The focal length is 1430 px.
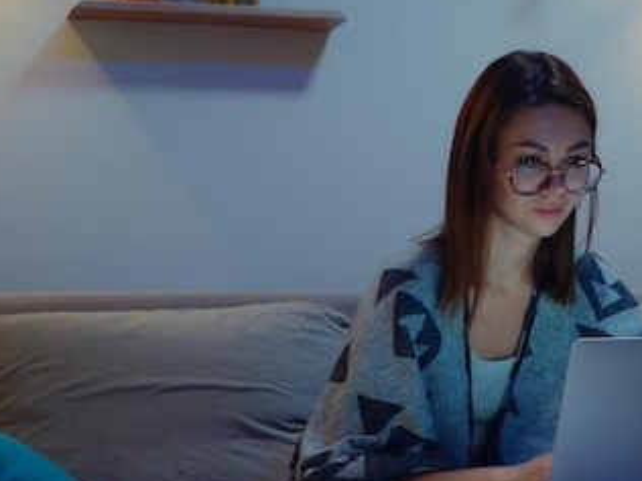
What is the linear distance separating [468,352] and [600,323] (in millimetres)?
224

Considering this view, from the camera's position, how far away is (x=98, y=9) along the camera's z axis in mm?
2687

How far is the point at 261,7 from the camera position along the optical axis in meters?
2.77

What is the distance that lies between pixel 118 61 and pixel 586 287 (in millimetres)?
1151

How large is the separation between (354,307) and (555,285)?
60 centimetres

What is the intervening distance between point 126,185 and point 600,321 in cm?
112

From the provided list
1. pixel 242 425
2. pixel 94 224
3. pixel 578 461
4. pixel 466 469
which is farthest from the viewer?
pixel 94 224

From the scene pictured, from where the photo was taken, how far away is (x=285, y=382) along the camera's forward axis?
229cm

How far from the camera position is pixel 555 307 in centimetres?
196

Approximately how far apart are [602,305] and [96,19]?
1217 millimetres

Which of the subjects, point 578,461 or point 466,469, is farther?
point 466,469

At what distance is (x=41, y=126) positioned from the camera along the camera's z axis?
2737 mm

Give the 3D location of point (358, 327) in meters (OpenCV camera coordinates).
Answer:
(0.05, 0.12, 1.92)

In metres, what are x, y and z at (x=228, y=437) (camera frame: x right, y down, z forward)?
(-0.14, 0.31, 2.23)

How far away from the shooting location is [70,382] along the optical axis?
2.22 metres

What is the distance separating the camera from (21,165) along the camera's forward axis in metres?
2.73

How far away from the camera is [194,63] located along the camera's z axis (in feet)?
9.29

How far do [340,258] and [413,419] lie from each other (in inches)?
44.6

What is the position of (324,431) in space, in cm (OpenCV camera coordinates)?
(0, 25, 189)

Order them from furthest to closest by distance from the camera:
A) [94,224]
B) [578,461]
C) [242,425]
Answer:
[94,224] → [242,425] → [578,461]

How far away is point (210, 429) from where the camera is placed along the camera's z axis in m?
2.22

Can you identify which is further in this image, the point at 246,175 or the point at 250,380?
the point at 246,175

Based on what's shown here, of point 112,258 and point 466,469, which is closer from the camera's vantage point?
point 466,469
